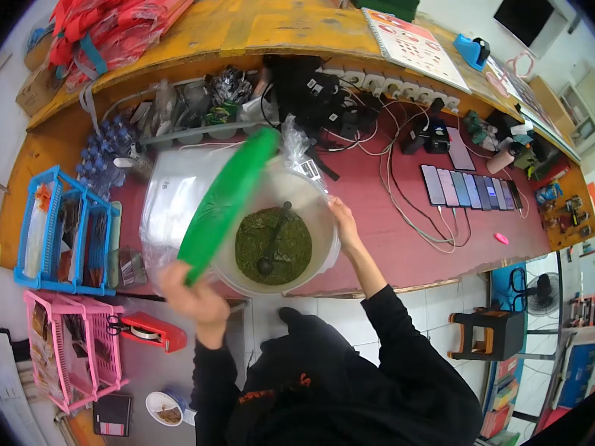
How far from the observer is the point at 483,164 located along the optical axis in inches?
32.36

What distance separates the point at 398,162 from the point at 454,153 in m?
0.352

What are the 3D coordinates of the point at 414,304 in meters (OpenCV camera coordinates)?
(0.829, 0.580, 1.402)

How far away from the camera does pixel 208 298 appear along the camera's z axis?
0.772ft

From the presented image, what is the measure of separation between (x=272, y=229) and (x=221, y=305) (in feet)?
1.196

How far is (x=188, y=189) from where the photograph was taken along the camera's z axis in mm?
642

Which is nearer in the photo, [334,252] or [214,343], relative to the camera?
[214,343]

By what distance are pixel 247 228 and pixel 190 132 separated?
0.388 m

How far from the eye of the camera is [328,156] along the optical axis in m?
0.732

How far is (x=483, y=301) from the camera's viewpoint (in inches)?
52.21

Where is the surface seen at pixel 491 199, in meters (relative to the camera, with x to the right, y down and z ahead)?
(0.883, -0.116, 0.758)

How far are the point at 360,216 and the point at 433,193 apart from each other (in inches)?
13.12

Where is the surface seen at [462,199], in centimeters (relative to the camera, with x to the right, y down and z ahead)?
(66.3, -10.1, 74.1)

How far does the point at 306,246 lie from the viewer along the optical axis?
0.613 metres

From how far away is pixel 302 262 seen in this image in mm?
606

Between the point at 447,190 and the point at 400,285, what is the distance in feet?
1.440

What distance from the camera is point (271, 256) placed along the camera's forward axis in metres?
0.596

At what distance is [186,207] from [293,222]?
0.324 meters

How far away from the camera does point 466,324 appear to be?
4.034ft
